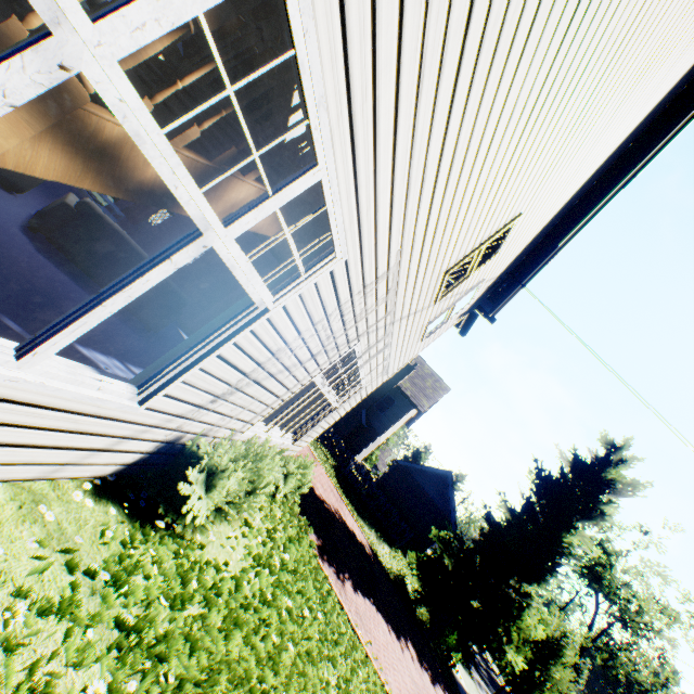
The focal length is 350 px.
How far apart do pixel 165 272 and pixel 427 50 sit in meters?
1.86

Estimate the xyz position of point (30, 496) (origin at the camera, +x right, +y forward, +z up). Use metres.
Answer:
(-2.22, 2.43, -1.05)

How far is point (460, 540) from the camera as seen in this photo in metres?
17.8

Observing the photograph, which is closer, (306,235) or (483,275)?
(306,235)

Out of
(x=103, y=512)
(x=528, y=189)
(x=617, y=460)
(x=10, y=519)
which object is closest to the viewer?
(x=10, y=519)

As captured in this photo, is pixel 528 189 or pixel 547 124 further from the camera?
pixel 528 189

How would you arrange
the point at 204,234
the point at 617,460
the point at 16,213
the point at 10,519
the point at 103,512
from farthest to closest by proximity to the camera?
the point at 617,460 → the point at 16,213 → the point at 103,512 → the point at 10,519 → the point at 204,234

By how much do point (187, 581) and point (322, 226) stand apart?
3233 mm

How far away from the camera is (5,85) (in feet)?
3.35

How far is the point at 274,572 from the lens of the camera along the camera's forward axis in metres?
4.13

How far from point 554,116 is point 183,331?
9127 mm

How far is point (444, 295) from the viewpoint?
238 inches

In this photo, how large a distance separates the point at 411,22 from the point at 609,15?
7.77 feet

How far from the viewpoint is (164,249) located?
1050 cm

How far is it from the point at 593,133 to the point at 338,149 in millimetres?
4762

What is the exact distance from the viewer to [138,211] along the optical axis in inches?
418

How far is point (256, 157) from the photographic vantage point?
170 centimetres

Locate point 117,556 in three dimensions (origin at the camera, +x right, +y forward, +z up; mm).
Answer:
(-1743, 2637, -1594)

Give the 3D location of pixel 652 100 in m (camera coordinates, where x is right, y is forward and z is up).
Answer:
(4.73, 5.38, 3.82)

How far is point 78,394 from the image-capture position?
2.10 metres

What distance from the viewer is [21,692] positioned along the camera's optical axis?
5.36 feet

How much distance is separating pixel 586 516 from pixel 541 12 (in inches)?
841

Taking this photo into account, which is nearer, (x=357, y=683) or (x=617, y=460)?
(x=357, y=683)
